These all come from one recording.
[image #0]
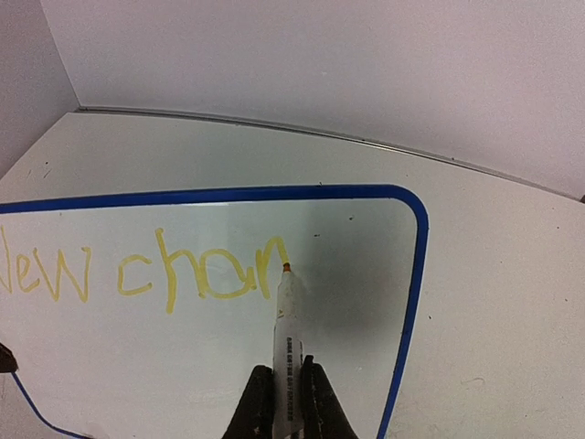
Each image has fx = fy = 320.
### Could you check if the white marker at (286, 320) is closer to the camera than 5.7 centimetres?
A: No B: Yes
A

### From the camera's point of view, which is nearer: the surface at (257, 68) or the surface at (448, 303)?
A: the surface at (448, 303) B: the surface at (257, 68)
A

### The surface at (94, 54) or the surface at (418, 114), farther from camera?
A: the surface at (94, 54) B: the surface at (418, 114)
A

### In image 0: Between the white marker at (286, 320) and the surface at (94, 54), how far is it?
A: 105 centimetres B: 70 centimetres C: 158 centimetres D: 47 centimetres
B

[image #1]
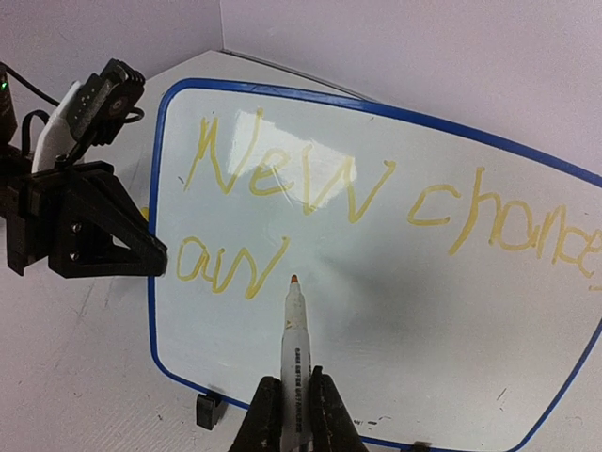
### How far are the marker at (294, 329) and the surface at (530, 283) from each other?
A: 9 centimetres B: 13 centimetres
B

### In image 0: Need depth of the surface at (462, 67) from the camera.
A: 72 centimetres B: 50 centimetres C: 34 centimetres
C

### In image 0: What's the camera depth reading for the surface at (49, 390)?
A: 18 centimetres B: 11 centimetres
A

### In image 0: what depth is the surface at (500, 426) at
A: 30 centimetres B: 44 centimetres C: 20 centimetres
C

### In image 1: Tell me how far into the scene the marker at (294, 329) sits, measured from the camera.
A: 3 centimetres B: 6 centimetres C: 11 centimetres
C

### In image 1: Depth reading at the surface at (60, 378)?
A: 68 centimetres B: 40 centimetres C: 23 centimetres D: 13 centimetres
C

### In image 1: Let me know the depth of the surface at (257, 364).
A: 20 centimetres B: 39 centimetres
A

